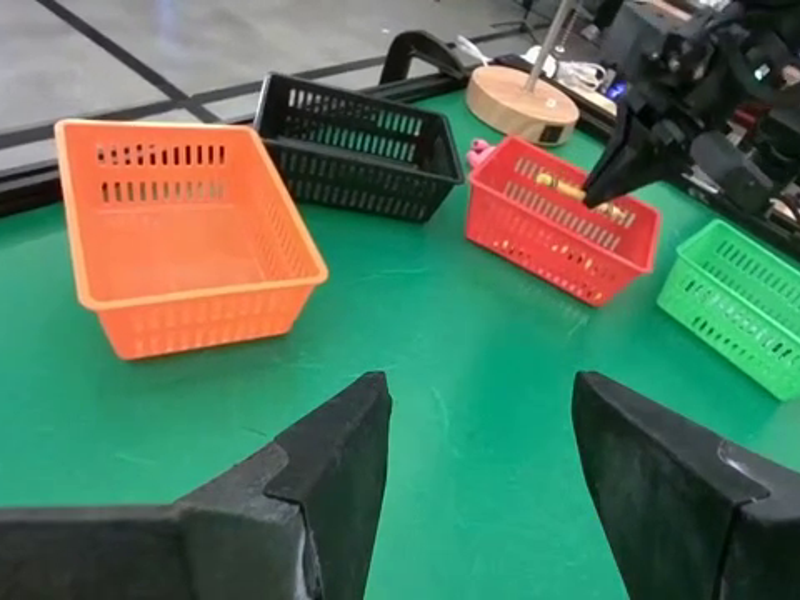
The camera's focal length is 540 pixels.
[request] How far does the arm still need to advance before the fingertips are even with the green basket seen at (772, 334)? I need it in centimetres. Leave out the unit.
[reply] 28.0
[request] gripper to the green basket: go left or go right?
[reply] right
